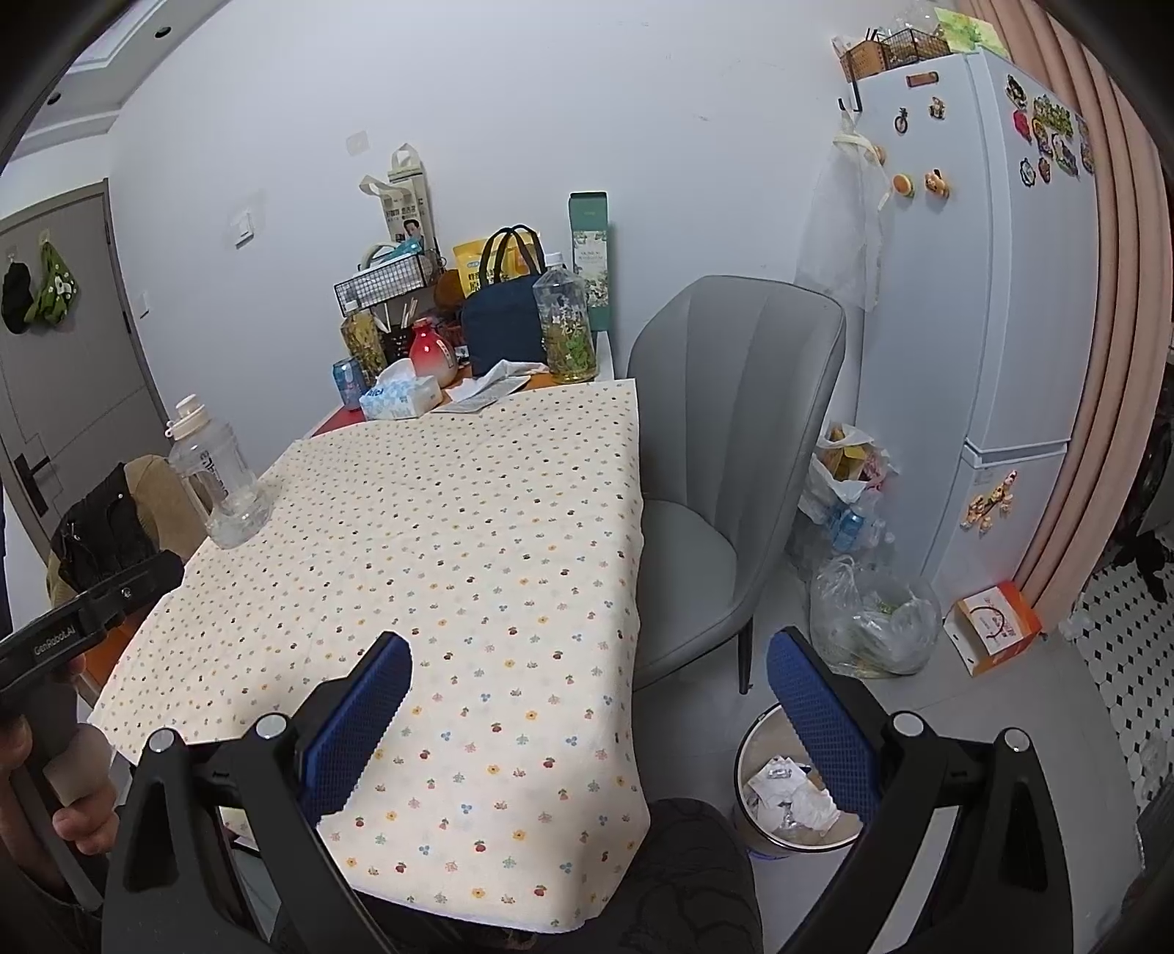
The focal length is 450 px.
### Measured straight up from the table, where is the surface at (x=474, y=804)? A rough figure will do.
0 inches.

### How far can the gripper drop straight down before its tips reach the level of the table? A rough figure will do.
7 inches.

